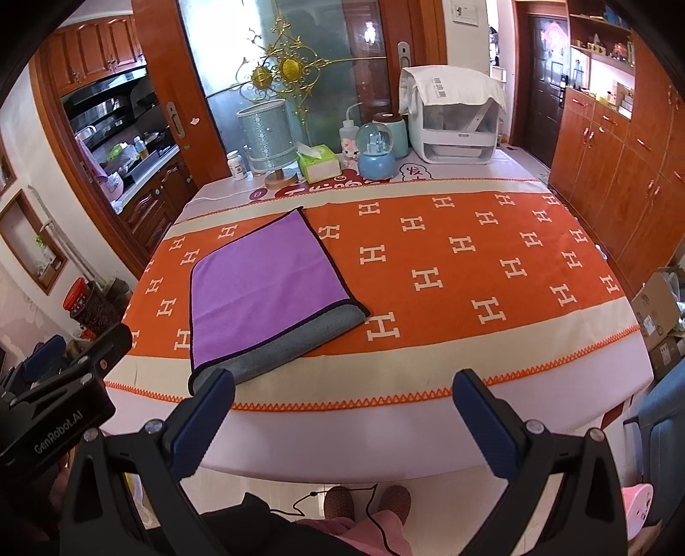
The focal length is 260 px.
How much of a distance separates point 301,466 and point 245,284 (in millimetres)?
331

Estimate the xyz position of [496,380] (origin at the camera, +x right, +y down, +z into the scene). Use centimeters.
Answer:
(20.9, 11.9, 30.0)

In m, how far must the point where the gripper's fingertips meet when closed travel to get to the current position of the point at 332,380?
0.23

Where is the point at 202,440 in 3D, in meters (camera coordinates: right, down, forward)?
(-0.054, 0.056, 0.078)

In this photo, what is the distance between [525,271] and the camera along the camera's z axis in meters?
0.40

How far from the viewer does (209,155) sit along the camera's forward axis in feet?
2.56

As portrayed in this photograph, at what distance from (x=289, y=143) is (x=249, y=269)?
1.230 feet

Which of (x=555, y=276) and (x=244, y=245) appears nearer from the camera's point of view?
(x=555, y=276)

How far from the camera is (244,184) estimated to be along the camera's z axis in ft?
2.51

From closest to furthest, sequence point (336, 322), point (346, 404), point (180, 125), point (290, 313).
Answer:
point (346, 404) < point (336, 322) < point (290, 313) < point (180, 125)

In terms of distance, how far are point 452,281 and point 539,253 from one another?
225 mm

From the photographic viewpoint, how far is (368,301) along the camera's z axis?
0.41 m

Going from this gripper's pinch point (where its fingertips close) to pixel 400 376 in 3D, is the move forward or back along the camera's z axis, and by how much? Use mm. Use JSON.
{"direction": "forward", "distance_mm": 202}

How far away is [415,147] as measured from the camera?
68.8cm

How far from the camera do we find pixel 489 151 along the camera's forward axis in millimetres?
629

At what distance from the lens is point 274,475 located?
10.58 inches

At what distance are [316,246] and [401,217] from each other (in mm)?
193

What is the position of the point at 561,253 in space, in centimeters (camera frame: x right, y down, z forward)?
(46.4, -8.6, 41.1)

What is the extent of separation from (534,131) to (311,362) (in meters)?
3.67

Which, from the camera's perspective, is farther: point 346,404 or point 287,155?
point 287,155

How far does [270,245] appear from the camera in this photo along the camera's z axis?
52.5cm

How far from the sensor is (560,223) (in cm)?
46.5

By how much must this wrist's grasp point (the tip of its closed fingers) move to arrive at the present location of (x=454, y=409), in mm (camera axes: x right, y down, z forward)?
(141, 111, 161)

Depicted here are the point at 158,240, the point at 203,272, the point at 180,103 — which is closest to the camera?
the point at 203,272

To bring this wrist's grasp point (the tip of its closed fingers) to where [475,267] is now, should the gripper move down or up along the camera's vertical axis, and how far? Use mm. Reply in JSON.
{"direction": "up", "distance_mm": 84}

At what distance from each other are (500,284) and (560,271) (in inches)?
6.30
